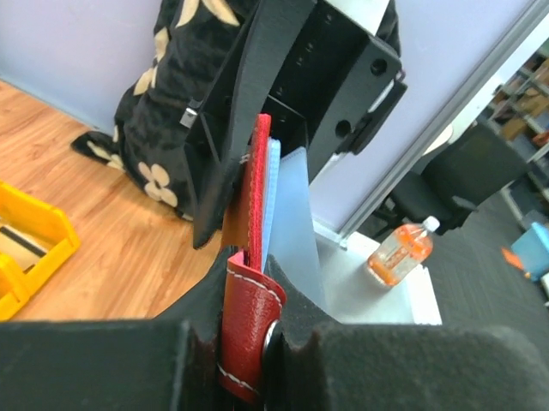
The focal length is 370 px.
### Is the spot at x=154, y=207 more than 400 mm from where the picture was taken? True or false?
True.

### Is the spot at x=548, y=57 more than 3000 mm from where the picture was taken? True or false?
True.

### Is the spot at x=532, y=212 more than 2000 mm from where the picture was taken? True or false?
True.

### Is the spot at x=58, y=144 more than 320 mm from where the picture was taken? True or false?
True.

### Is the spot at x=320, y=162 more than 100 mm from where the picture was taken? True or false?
True.

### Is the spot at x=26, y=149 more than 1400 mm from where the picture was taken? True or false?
False.

